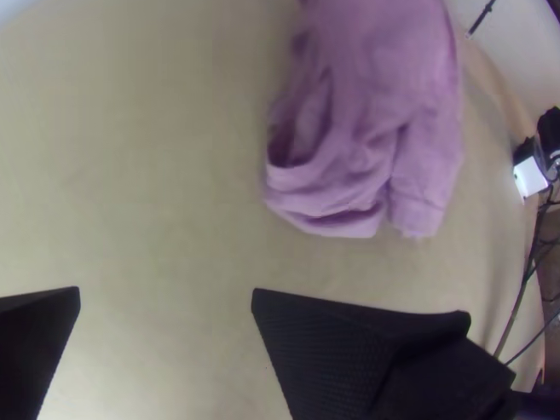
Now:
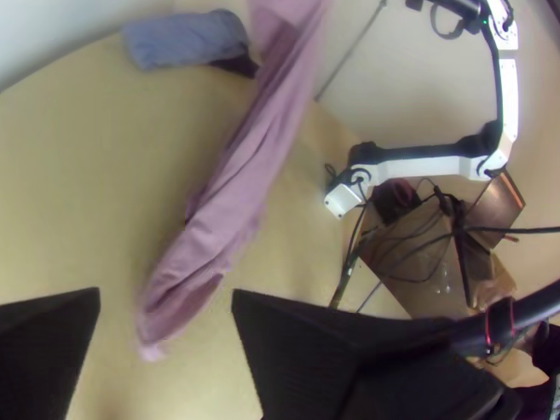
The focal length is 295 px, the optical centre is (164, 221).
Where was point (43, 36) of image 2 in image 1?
out of view
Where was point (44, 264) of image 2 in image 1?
[148, 209]
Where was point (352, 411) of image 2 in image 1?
on the gripper
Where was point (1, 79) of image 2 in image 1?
out of view
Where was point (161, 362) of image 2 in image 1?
hidden
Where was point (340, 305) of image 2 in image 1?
[514, 323]
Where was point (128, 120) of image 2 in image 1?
[285, 4]
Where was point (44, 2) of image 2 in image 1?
out of view
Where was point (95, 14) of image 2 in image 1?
out of view
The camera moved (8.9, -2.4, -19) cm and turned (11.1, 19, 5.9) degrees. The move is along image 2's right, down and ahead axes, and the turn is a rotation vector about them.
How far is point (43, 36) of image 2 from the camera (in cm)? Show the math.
In image 1: out of view, so can't triangulate
Estimated depth ≈ 66.6 cm
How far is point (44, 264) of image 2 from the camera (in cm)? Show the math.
In image 1: (148, 209)
Lens distortion: too large to triangulate
Estimated depth ≈ 39.4 cm
